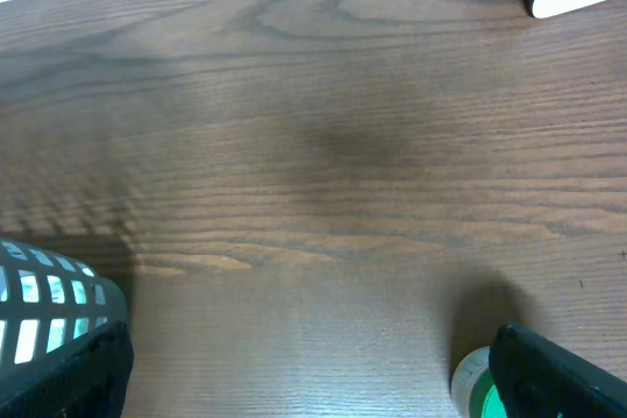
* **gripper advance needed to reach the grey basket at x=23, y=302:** 97 millimeters
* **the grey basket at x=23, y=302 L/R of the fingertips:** left
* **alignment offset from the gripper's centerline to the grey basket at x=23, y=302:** 161 millimeters left, then 69 millimeters down
